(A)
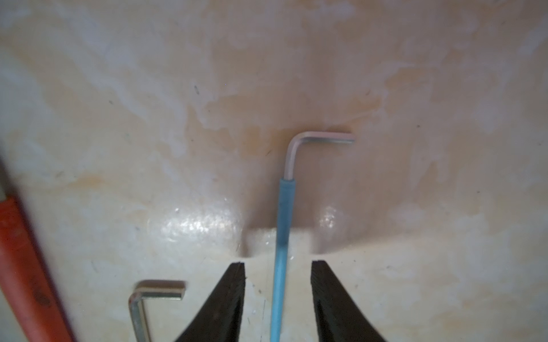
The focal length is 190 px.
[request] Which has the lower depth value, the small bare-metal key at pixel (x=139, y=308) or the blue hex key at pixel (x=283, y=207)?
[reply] blue hex key
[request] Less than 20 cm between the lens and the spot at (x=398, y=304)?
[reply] Yes
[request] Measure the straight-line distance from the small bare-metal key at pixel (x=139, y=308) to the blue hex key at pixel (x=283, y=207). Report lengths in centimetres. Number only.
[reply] 10.9
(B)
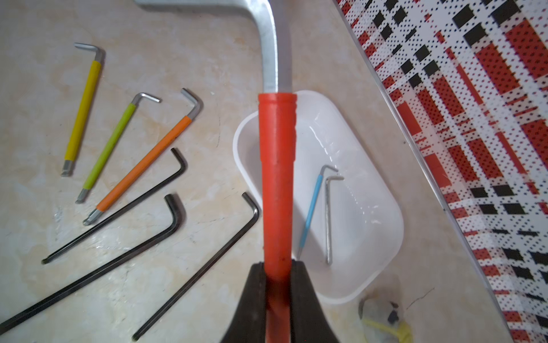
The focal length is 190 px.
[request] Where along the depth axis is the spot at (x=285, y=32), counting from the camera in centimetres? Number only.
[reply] 6.6
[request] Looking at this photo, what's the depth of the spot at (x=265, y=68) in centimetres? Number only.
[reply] 6.7
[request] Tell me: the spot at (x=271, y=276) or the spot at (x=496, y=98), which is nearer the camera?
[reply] spot at (x=271, y=276)
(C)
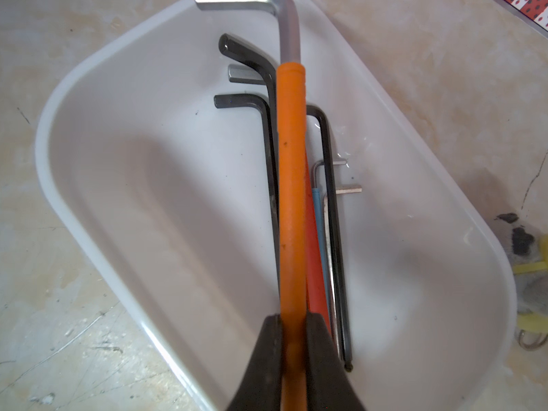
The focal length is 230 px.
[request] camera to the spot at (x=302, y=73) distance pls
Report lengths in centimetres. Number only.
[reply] 9.2
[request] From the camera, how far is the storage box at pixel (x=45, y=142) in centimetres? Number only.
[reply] 11.8
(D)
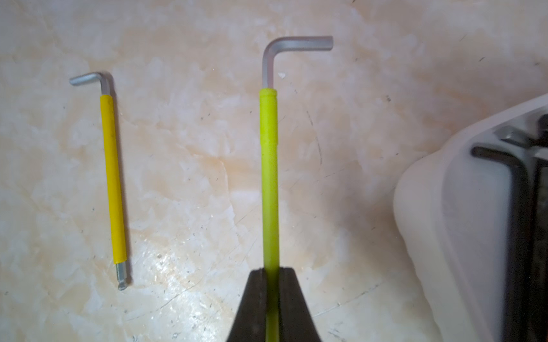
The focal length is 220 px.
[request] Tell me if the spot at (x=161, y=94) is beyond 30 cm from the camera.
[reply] No
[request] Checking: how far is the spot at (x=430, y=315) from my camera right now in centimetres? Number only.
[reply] 17.3
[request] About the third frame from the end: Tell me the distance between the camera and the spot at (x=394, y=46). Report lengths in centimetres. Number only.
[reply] 37.9
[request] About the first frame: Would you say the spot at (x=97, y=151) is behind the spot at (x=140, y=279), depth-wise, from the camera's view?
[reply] No
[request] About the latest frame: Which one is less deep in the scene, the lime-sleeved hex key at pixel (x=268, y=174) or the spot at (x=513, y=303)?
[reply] lime-sleeved hex key at pixel (x=268, y=174)
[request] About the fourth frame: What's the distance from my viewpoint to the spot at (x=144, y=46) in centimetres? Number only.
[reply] 20.7
